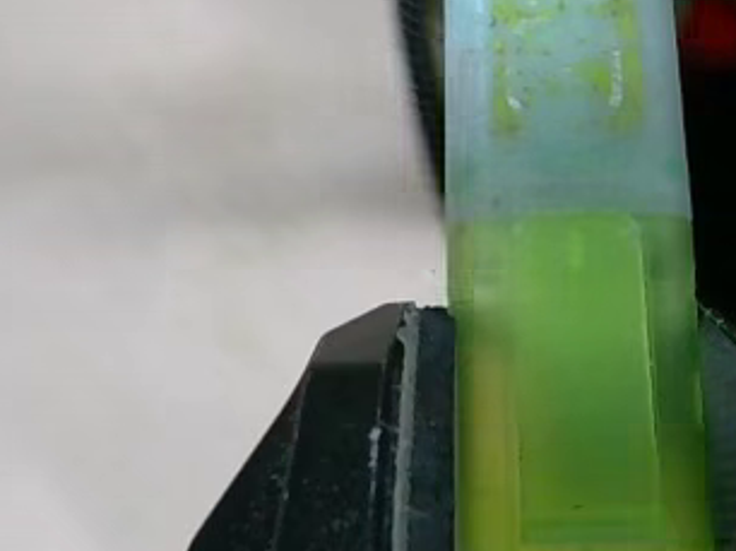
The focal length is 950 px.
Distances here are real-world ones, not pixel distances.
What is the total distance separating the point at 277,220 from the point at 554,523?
5.35 inches

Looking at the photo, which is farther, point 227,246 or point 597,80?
point 227,246

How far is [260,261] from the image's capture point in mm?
210

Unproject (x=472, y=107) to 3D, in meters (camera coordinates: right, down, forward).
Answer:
(0.011, -0.017, 0.094)

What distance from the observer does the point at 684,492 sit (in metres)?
0.083

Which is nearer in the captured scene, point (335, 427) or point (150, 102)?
point (335, 427)

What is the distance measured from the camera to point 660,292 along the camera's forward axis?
0.086 meters

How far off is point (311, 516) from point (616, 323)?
0.036 m

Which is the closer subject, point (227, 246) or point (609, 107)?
point (609, 107)

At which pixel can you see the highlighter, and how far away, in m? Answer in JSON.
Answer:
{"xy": [559, 135], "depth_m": 0.091}

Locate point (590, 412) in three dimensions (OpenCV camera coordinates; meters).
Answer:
(0.020, 0.012, 0.085)

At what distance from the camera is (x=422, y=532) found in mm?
67

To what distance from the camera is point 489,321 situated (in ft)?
0.290

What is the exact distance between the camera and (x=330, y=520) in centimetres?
6.5

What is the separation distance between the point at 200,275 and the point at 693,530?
0.478 ft

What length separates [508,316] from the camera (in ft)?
0.288

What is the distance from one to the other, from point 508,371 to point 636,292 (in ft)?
0.046

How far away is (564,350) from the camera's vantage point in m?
0.086
